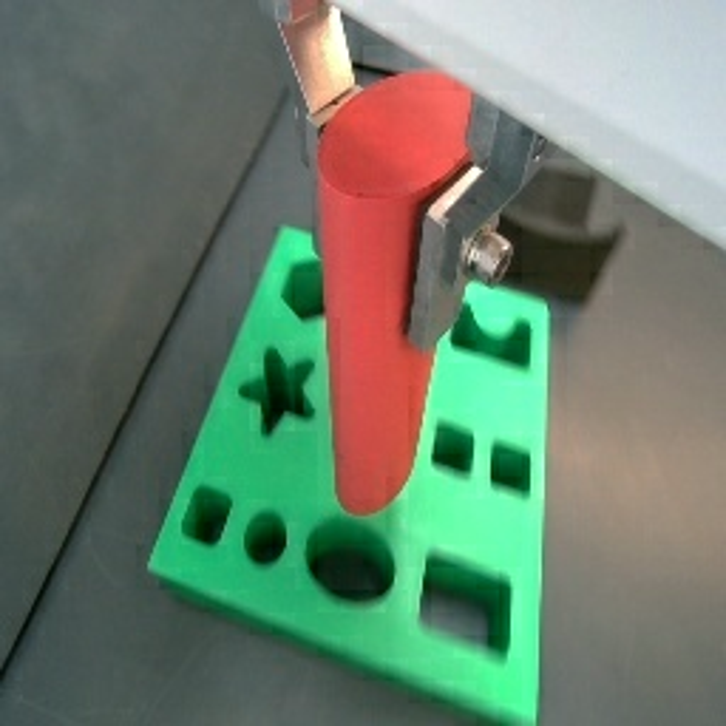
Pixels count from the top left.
Q1. Give me the depth of the green block at <228, 455>. Give it in mm.
A1. 296 mm

Q2. Point <630, 682> and point <109, 160>: which of them is farther from the lens?
A2. point <109, 160>

Q3. Could you tell me how far apart point <293, 701> and the green block at <228, 455> really are (mm)?
A3. 125 mm

Q4. Can you tell if point <659, 412> is closer to the camera than point <319, 429>?
A4. nope

